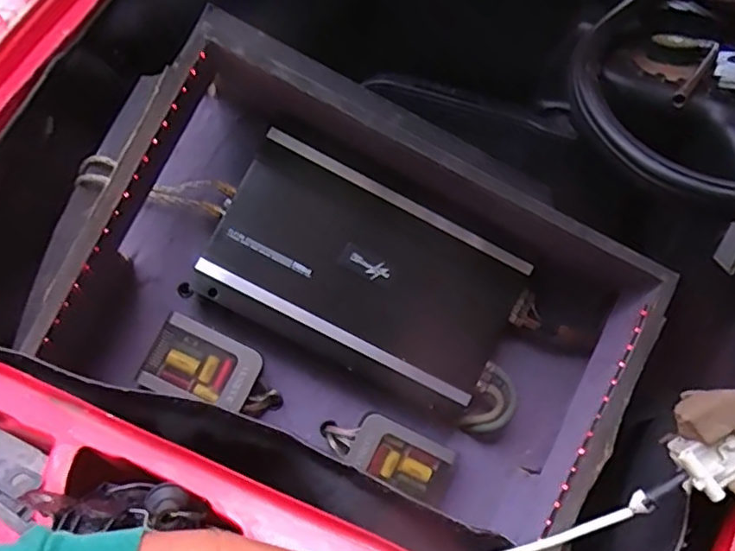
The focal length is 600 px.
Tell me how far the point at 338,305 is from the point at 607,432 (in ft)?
1.06

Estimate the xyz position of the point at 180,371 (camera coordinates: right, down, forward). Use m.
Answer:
(-0.214, 0.110, 0.678)

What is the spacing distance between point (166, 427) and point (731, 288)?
1.758ft

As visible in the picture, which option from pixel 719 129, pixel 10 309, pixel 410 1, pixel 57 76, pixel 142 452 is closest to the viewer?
pixel 142 452

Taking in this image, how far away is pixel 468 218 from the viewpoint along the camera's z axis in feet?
2.80

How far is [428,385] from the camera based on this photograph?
2.307 ft

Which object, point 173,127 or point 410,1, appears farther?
point 410,1

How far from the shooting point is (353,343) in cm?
68.9

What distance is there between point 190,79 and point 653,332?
562 mm

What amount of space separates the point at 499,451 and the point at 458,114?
461mm

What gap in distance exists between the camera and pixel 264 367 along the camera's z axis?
0.71 meters

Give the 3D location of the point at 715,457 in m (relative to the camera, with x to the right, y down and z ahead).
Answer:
(0.205, 0.107, 0.355)

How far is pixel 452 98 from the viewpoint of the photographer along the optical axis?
0.86 metres

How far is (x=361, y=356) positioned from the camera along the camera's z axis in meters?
0.69

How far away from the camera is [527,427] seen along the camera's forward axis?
747 mm

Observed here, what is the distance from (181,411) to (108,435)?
5.2 centimetres

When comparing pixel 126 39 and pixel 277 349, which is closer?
pixel 277 349

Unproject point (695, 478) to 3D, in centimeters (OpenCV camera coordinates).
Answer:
(19.2, 11.9, 35.2)

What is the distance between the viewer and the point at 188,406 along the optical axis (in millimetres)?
445

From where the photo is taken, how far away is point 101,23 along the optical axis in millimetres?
836

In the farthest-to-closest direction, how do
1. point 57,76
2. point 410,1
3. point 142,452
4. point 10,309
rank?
point 410,1, point 57,76, point 10,309, point 142,452

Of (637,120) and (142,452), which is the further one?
(637,120)

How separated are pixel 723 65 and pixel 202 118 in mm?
601
